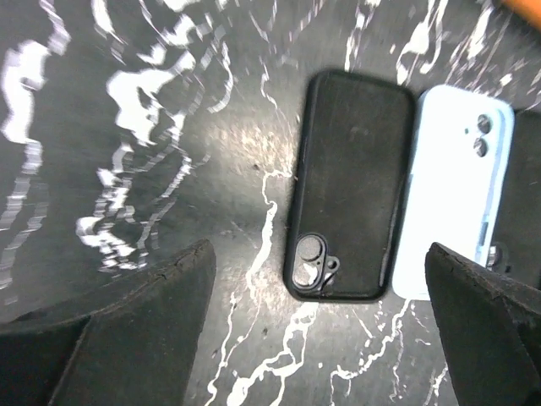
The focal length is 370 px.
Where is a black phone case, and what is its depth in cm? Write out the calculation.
Location: (357, 130)
Endpoints: (334, 300), (365, 77)
Apparent size = √((365 - 334)² + (300 - 77)²) = 225 px
Actual size ≈ 15.3 cm
Depth = focal length · actual size / apparent size = 370 · 15.3 / 225 = 25.2 cm
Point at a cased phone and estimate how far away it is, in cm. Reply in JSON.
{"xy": [464, 131], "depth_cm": 27.0}
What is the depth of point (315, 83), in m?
0.232
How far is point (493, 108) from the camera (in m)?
0.274
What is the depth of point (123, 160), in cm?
20.5
